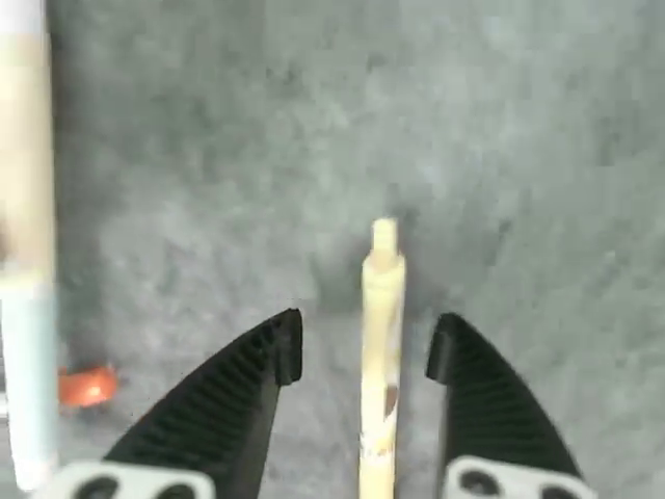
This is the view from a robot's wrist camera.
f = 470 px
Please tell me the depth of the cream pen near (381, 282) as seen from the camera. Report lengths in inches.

5 in

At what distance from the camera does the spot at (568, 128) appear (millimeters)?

104 mm

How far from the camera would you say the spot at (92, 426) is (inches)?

6 in

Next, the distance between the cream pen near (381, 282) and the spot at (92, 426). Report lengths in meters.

0.11 m

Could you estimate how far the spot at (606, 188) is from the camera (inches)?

4 in

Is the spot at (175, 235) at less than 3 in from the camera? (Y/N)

N

